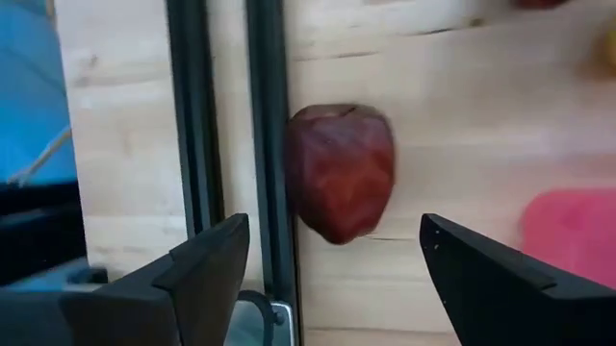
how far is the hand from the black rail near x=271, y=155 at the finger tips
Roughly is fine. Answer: 4 in
